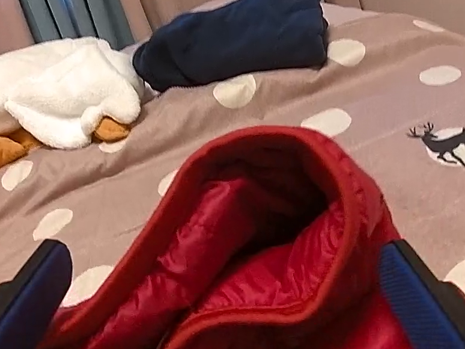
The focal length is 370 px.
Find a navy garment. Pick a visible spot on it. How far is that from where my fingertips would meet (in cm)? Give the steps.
Where the fingertips would meet: pixel (231, 239), depth: about 12.9 cm
Navy garment: pixel (276, 27), depth: about 55.0 cm
Forward = object depth - fingertip depth = 55.0 - 12.9 = 42.1 cm
Right of the fingertips: about 7.2 cm
Down from the fingertips: about -20.5 cm
Distance = sqrt(forward^2 + right^2 + down^2) = sqrt(42.1^2 + 7.2^2 + (-20.5)^2) = 47.4 cm
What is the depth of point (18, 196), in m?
0.502
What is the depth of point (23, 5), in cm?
110.9
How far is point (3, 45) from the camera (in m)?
1.138
